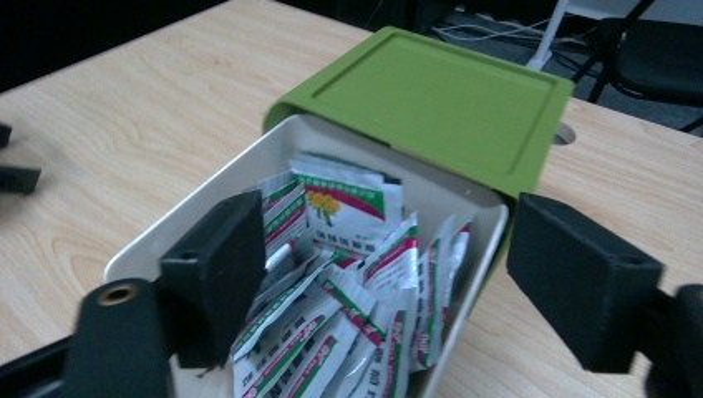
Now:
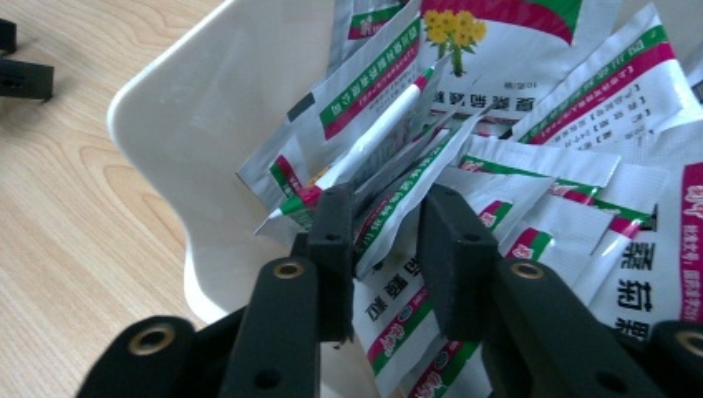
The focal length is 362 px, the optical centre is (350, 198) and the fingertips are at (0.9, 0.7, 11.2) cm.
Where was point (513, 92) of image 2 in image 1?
[361, 240]
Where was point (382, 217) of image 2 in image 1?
[257, 324]
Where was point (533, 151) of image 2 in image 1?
[354, 285]
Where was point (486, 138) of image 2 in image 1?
[341, 269]
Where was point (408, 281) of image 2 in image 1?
[270, 363]
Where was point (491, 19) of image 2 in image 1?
[343, 202]
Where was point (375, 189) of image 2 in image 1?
[268, 298]
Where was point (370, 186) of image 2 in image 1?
[264, 296]
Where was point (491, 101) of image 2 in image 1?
[351, 243]
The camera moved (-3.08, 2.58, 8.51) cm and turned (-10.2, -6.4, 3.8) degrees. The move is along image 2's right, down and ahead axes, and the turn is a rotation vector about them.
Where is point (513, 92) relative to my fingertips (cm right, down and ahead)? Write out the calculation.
Same point in image 1: (361, 240)
Lens distortion: small
With the camera's turn undone = (361, 240) rotated by (10.2, 6.4, -3.8) degrees = (402, 173)
Shift in x = 402 - 513 = -111 px
Pixels from centre = 402 - 350 = 52 px
Depth = (focal length · move right - pixels from centre · move ahead) / shift = (362 · (-3.08) - 52 · 8.51) / (-111) = (-1114.96 - 442.52) / (-111) = -1557.48 / (-111) = 14.0 cm
Right of the camera = (x - centre x) · depth / focal length = (513 - 350) · 14.0 / 362 = 6.3 cm
Down from the camera = (y - centre y) · depth / focal length = (92 - 198) · 14.0 / 362 = -4.1 cm
From the fingertips = (right, down, depth) - fingertips = (6.3, -4.1, 14.0) - (0.9, 0.7, 11.2) = (5.4, -4.8, 2.8) cm
Is that point where the fingertips would close? no
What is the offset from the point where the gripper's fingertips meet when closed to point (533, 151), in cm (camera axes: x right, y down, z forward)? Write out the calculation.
Same point in image 1: (354, 285)
Lens distortion: small
With the camera's turn undone = (354, 285) rotated by (10.2, 6.4, -3.8) degrees = (398, 218)
Shift in x = 398 - 533 = -135 px
Pixels from centre = 398 - 350 = 48 px
Depth = (focal length · move right - pixels from centre · move ahead) / shift = (362 · (-3.08) - 48 · 8.51) / (-135) = (-1114.96 - 408.48) / (-135) = -1523.44 / (-135) = 11.3 cm
Right of the camera = (x - centre x) · depth / focal length = (533 - 350) · 11.3 / 362 = 5.7 cm
Down from the camera = (y - centre y) · depth / focal length = (151 - 198) · 11.3 / 362 = -1.5 cm
From the fingertips = (right, down, depth) - fingertips = (5.7, -1.5, 11.3) - (0.9, 0.7, 11.2) = (4.8, -2.2, 0.1) cm
Is that point where the fingertips would close? no
